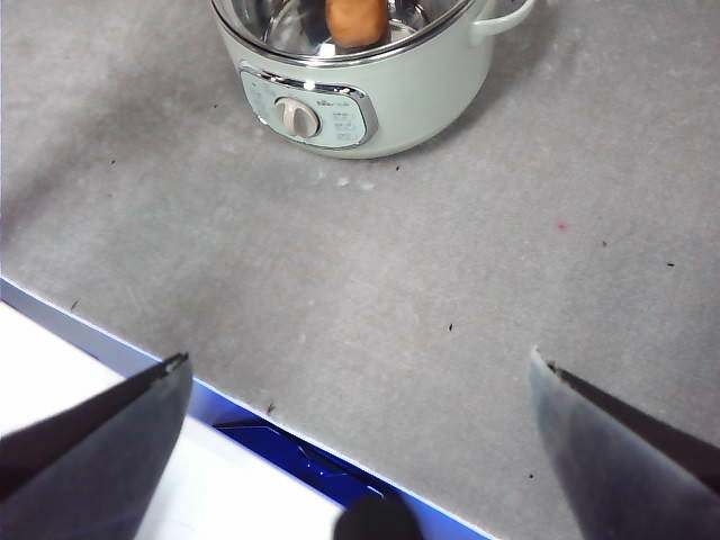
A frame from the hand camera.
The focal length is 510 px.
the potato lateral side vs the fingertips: Left.
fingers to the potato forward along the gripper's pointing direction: 0.37 meters.
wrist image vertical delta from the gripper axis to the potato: Up by 0.11 meters.
